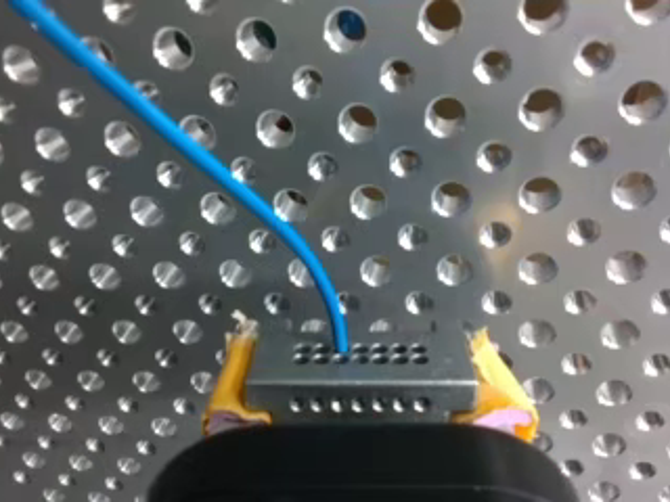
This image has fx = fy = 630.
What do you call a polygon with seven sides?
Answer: A heptagon
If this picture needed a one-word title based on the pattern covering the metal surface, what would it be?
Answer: Perforated
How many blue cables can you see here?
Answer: Just one
I want to know how far the surface at (650, 413) is from the camera. I need it in centimeters. Write numbers in words.
Answer: seventeen centimetres
What distance separates the surface at (505, 178) from the camera, in centimeters? Write numbers in words.
Answer: fifteen centimetres
Quick one: depth of the spot at (361, 377), in centimeters? Write numbers in words.
Answer: twelve centimetres
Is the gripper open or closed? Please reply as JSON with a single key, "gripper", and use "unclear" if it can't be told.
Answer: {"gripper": "unclear"}
